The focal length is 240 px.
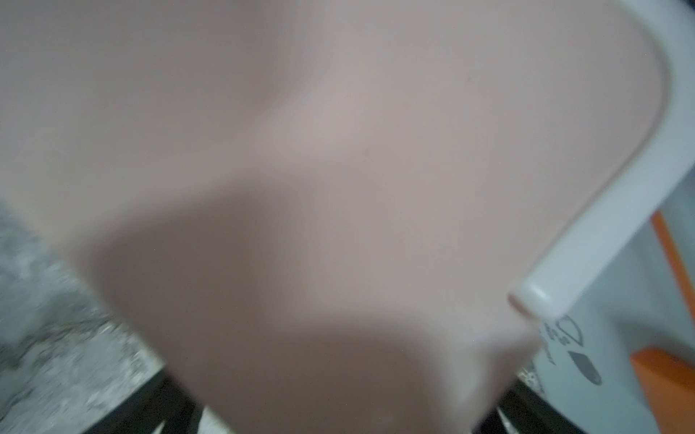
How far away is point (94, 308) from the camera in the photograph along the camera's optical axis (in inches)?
8.52

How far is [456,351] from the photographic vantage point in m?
0.073

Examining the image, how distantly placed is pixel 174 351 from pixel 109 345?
221 mm

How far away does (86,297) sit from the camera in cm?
21.7

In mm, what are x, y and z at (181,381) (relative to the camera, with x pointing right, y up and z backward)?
(-48, -49, -75)

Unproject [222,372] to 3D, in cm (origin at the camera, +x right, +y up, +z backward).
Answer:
(-3.3, -4.4, -7.1)

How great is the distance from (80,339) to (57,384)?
41 millimetres

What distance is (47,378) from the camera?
0.703ft

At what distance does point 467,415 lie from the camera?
7.1 cm

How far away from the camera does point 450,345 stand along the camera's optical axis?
0.074 meters

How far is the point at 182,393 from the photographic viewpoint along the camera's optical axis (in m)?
0.076

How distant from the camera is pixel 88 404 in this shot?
213 millimetres

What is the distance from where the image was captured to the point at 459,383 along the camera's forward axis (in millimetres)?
71

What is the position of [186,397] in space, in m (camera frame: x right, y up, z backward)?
(-0.049, -0.057, -0.080)
